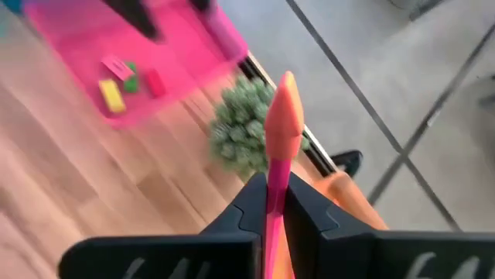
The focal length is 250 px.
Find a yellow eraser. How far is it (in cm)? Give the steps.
Location: (109, 88)
Edge pixels: (105, 80), (118, 111)
Size in the image = √((118 - 105)² + (111 - 80)²) = 34 px
True size ≈ 5.2 cm
Depth = focal length × true size / size in the image = 250 × 5.2 / 34 = 38.2 cm
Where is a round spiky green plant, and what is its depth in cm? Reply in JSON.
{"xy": [237, 131], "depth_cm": 32.7}
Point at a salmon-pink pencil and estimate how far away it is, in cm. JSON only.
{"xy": [284, 123], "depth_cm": 7.5}
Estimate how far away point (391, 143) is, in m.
1.956
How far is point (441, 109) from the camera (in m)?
2.384
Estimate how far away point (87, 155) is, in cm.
35.2
